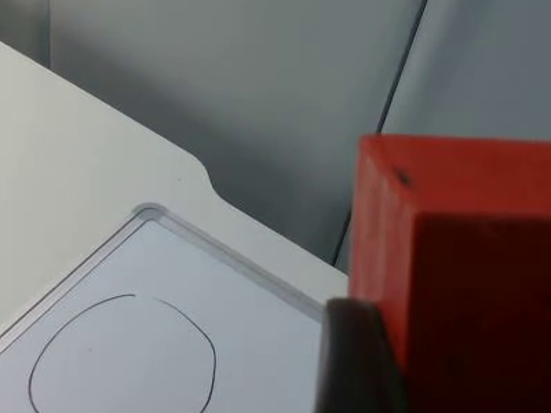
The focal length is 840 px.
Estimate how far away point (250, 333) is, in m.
0.66
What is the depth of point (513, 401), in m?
0.10
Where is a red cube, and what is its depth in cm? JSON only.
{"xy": [515, 284], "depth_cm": 9.6}
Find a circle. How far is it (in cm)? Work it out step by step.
Position in the image: (120, 369)
Edges: (33, 366), (215, 366)
Size in the image = 215 - 33 = 182 px
Physical size ≈ 13.4 cm
Depth = focal length * physical size / size in the image = 840 * 13.4 / 182 = 61.8 cm
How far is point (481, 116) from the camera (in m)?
0.65
